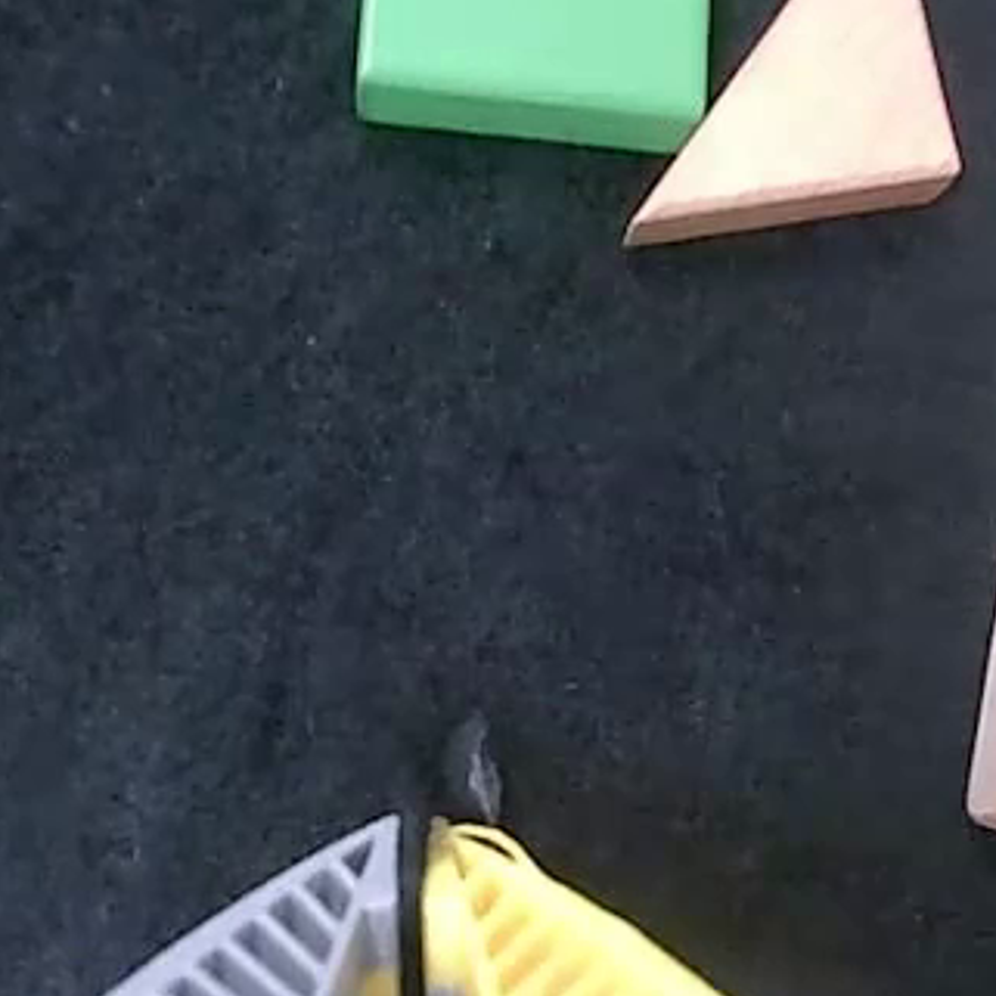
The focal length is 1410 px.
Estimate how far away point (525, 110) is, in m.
0.14
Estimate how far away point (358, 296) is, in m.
0.14
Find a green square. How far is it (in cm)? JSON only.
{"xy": [538, 17], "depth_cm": 13.9}
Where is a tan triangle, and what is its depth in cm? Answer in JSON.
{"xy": [811, 122], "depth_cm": 14.2}
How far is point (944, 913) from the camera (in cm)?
14.1
